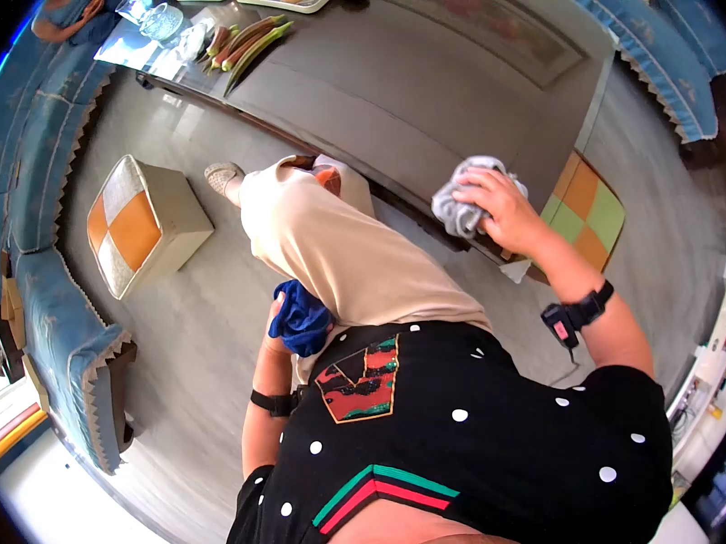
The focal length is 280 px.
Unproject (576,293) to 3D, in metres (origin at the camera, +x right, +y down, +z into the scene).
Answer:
(0.276, 0.027, 0.285)

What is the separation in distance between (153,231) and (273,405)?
57.2cm

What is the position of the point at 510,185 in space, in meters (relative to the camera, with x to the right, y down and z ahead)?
(0.204, -0.122, 0.338)

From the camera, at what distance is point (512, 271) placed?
1.367ft

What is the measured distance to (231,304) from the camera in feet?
3.159

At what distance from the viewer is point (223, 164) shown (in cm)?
66.4

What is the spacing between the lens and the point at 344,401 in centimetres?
25.0

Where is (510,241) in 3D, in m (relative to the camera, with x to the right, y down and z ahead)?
(0.193, -0.041, 0.330)

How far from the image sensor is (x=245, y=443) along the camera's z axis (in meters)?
0.345

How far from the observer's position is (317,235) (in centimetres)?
31.7

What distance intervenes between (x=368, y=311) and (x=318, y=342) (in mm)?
91

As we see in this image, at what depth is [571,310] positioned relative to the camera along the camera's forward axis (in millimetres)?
296

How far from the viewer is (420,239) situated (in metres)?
0.879

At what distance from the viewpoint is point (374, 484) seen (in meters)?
0.153
